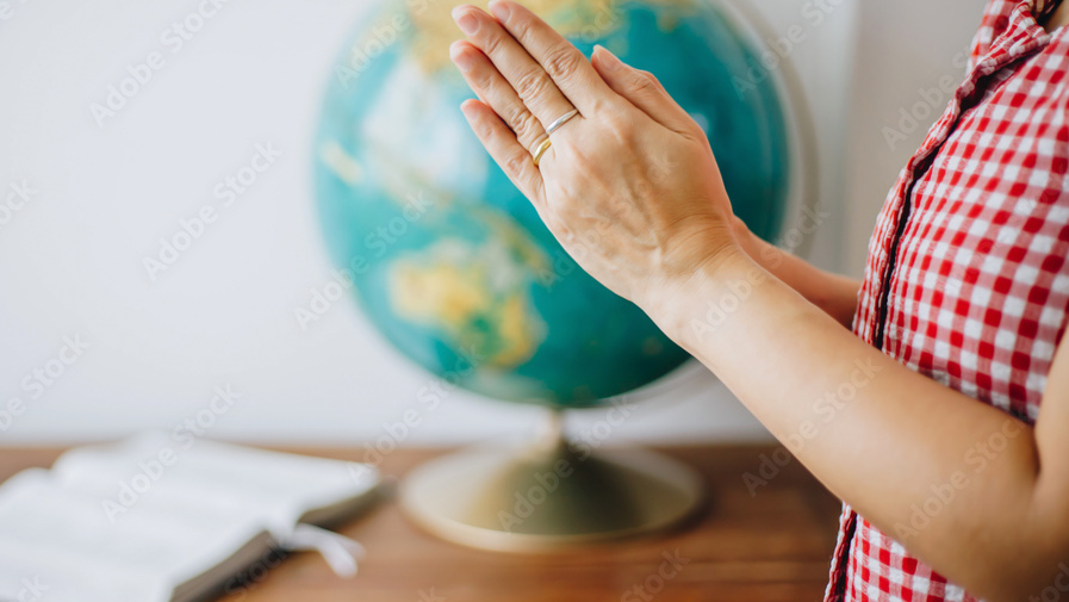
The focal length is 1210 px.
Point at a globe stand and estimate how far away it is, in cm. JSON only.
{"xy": [548, 494], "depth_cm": 77.2}
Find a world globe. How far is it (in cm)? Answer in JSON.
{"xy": [499, 246], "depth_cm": 68.3}
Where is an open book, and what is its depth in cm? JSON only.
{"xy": [141, 527], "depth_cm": 73.1}
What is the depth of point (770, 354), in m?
0.481
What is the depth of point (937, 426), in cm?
45.2
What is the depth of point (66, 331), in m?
0.925
